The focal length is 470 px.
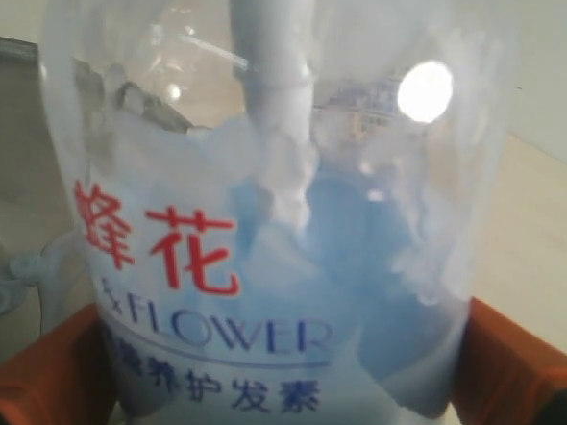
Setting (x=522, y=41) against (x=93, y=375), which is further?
(x=522, y=41)

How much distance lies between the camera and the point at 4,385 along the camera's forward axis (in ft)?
0.260

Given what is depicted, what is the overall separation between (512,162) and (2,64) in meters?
0.432

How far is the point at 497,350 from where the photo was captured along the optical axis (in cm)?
9.0

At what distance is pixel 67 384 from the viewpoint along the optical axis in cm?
8.6

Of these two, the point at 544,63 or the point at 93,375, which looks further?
the point at 544,63

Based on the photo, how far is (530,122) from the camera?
477mm

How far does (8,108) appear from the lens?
0.921 feet

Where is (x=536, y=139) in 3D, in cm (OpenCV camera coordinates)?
(25.5, -7.3, 48.5)

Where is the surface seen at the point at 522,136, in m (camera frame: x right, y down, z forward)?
(0.242, -0.078, 0.489)

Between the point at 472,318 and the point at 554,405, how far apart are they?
30mm

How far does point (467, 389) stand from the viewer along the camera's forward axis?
3.96 inches

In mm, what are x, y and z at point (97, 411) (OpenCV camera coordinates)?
(-38, 41, 98)

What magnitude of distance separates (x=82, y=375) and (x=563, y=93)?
48.8 cm

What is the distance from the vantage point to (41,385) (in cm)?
7.9

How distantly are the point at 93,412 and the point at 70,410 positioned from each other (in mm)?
11

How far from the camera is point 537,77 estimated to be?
0.450 metres

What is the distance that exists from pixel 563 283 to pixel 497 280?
0.063 metres

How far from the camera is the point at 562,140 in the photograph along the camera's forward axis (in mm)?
475

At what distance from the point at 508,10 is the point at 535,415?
44.0 centimetres
